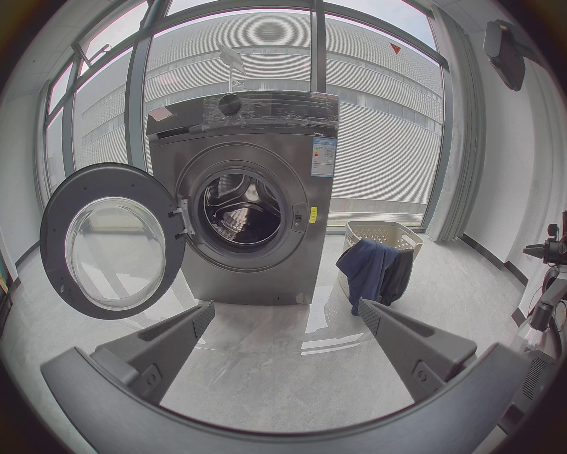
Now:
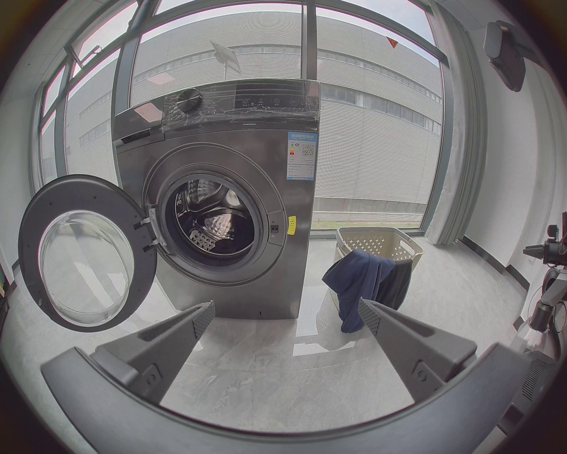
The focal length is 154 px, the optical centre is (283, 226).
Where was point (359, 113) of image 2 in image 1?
[362, 114]
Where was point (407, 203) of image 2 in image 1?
[408, 203]
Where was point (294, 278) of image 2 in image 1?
[311, 263]
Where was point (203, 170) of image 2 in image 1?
[239, 165]
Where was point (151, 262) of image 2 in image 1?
[181, 249]
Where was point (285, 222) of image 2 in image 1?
[308, 212]
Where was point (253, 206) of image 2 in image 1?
[281, 197]
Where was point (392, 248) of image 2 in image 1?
[395, 241]
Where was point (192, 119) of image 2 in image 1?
[232, 121]
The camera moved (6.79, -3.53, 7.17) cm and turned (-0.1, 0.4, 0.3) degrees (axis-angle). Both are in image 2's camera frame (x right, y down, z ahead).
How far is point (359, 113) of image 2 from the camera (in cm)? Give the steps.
In image 1: (362, 114)
Lens distortion: too large to triangulate
Depth ≈ 92.2 cm
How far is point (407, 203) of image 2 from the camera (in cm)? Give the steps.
In image 1: (408, 203)
Lens distortion: too large to triangulate
Depth ≈ 128.6 cm
